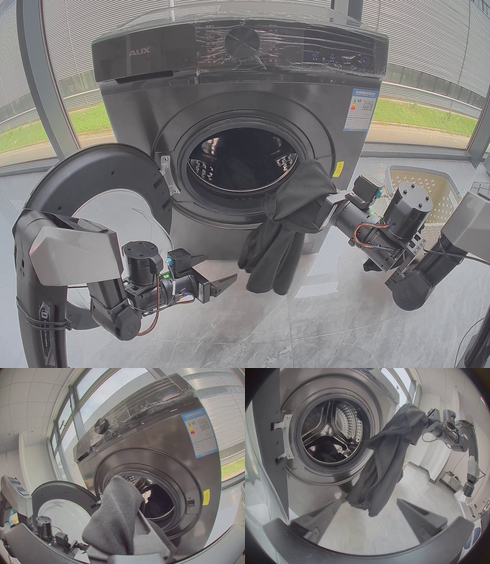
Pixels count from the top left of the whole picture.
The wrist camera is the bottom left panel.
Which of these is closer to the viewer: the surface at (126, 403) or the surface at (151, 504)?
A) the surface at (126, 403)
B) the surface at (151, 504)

A)

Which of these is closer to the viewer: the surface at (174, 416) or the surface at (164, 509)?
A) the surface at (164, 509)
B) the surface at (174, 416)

B)

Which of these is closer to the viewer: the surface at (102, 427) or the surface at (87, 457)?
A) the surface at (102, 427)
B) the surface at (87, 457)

A)

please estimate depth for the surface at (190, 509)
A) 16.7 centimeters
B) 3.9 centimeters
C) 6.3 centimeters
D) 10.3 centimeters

A)

